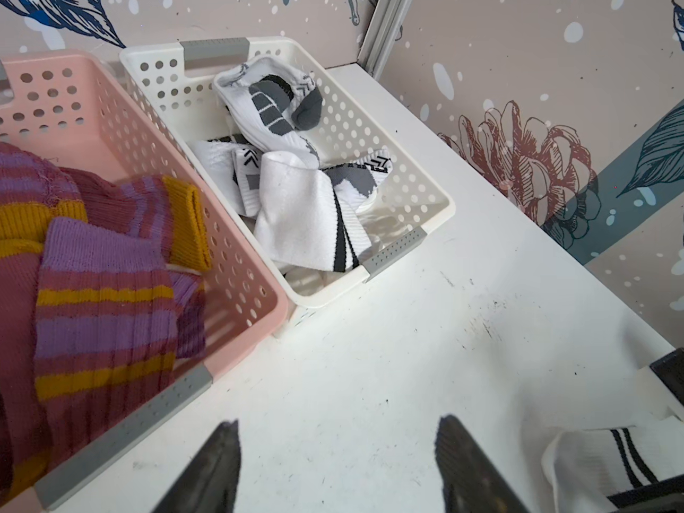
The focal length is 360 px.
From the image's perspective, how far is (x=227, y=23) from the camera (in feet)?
1.504

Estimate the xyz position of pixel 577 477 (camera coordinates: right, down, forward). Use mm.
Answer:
(207, 182, 335)

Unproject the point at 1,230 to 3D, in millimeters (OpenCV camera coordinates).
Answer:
(-231, -17, 237)

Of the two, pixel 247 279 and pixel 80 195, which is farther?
pixel 80 195

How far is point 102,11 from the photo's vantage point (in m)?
0.351

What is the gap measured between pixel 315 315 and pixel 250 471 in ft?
0.408

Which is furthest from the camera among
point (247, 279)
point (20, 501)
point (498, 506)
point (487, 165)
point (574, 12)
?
point (487, 165)

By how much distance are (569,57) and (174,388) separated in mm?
595

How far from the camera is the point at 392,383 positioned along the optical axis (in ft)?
1.065

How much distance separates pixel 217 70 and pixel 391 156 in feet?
0.717

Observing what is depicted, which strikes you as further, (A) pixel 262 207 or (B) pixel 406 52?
(B) pixel 406 52

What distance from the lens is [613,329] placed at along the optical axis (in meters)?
0.467

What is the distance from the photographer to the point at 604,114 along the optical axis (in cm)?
49.1

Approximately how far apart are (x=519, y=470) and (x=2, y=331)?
38.5 centimetres

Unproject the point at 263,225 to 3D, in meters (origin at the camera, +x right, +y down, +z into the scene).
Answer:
(-0.064, -0.025, 0.289)

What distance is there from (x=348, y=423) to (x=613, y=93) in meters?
0.518

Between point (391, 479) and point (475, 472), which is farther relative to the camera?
point (391, 479)

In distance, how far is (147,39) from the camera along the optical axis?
400mm

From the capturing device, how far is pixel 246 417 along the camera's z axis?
0.893 ft

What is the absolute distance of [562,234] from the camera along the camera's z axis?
60.0 cm

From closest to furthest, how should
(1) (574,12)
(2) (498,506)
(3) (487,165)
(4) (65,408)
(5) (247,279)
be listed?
(2) (498,506) → (4) (65,408) → (5) (247,279) → (1) (574,12) → (3) (487,165)

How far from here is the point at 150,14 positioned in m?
0.385

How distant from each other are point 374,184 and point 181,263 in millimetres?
203
